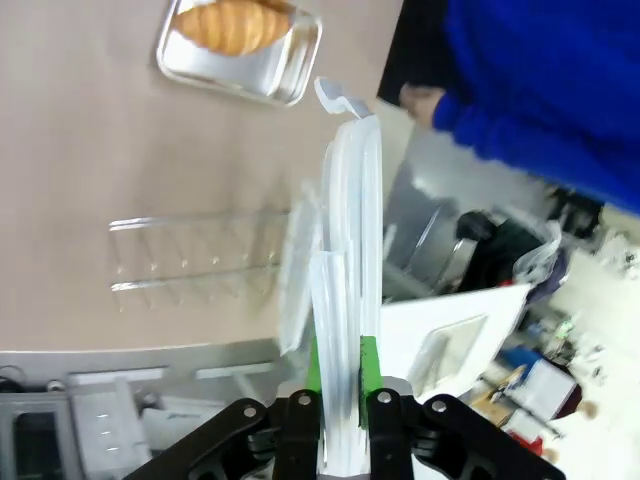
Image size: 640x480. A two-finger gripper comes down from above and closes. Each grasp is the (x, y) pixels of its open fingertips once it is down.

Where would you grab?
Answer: [[186, 94], [203, 72]]

